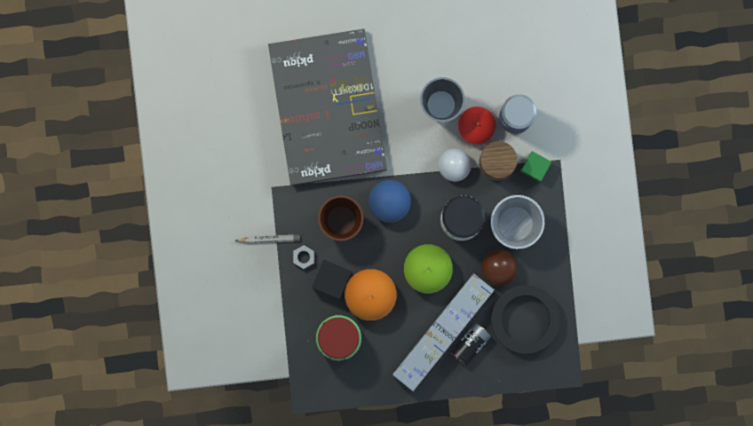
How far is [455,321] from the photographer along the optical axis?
519.3cm

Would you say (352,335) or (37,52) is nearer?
(352,335)

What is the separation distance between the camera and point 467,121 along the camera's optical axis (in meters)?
5.201

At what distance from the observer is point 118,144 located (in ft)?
19.796

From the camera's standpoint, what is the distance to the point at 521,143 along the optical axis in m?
5.251

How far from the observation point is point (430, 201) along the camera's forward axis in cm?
524.7

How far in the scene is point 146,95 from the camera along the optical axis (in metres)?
5.255

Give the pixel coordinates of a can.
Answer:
(517, 114)

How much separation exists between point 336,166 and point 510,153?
0.899 ft

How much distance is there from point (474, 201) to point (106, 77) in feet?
3.735

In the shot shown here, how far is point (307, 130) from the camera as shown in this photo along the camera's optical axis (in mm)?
5219

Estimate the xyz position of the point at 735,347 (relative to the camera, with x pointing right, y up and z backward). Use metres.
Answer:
(0.648, -0.243, -6.018)

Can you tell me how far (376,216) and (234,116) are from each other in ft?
0.908

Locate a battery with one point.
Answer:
[471,343]

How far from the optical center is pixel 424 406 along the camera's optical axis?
19.732 ft

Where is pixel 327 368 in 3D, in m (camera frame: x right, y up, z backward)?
(-0.077, -0.245, -5.236)

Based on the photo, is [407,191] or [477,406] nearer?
[407,191]

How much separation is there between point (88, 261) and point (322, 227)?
97.6cm
